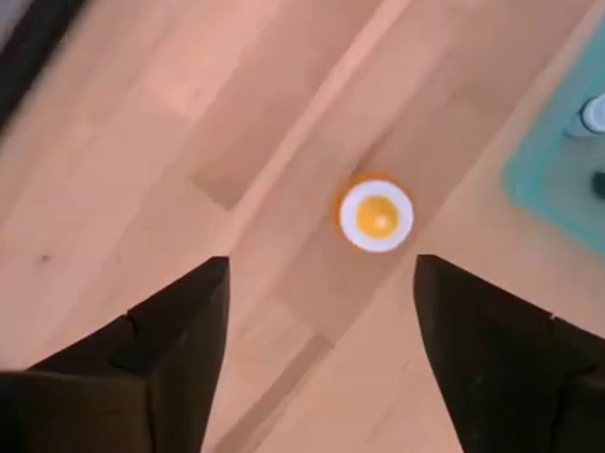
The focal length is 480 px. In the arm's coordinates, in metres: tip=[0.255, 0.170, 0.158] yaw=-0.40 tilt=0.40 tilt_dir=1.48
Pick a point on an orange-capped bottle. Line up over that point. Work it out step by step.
Orange-capped bottle: at (376, 213)
Spot straight below the gripper: (339, 238)
Gap right in the picture ≈ 0.020 m
Gap up in the picture ≈ 0.014 m
Picture right, in the arm's axes = (cos(yaw), sin(yaw)) = (cos(-0.40), sin(-0.40)) = (0.921, -0.389)
Picture up, in the arm's axes = (-sin(yaw), cos(yaw)) = (0.389, 0.921)
Move = gap right × picture right + gap up × picture up = 0.020 × (0.921, -0.389) + 0.014 × (0.389, 0.921) = (0.024, 0.005) m
New position = tip + move = (0.255, 0.170) + (0.024, 0.005) = (0.279, 0.175) m
Length of the move = √(0.024² + 0.005²) = 0.025 m
Lined up to begin with (within 0.02 m)? 0.025 ≥ 0.02, so no
